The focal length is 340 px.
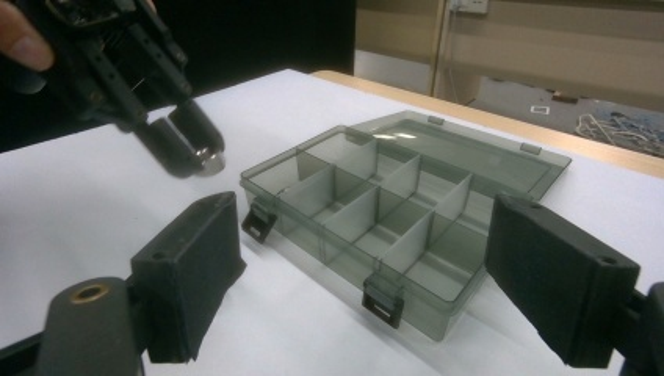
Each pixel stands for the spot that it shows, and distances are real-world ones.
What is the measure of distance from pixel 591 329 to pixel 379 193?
204mm

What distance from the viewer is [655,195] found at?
0.31m

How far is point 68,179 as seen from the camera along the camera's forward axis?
0.36 m

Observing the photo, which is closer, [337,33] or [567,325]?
[567,325]

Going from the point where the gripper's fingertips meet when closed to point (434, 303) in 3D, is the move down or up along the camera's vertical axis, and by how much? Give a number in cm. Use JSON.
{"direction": "down", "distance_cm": 5.6}

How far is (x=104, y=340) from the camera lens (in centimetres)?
4.9

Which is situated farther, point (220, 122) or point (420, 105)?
point (420, 105)

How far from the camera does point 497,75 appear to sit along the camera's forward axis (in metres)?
1.57

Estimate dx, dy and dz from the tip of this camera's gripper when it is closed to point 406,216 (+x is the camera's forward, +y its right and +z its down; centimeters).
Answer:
(14.9, 4.9, 1.6)

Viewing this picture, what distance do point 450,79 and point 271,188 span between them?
165.4 centimetres

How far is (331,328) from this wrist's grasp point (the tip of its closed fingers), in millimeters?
132

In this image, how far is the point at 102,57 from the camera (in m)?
0.18

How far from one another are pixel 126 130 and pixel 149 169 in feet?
0.64

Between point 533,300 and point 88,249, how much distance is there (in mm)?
316

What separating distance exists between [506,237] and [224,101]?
0.51 meters

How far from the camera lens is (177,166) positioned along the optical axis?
21.2 cm

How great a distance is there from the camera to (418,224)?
0.761 feet

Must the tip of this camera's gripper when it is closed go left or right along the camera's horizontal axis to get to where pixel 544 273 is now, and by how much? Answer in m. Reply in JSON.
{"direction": "right", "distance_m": 0.039}

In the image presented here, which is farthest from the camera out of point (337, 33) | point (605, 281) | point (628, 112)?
point (628, 112)

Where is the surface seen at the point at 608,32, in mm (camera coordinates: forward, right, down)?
(1252, 1026, -577)

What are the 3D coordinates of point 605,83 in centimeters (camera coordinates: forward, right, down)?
(133.6, 108.3, -41.2)

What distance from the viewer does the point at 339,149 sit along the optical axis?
37.0 centimetres

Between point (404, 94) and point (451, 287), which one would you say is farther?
point (404, 94)

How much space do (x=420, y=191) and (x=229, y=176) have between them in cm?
19.6

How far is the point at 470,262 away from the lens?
23.9cm

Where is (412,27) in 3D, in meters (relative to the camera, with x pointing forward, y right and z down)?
(1.693, 0.406, -0.801)

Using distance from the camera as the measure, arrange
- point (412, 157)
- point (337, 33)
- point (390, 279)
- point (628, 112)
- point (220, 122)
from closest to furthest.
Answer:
point (390, 279) < point (412, 157) < point (220, 122) < point (337, 33) < point (628, 112)
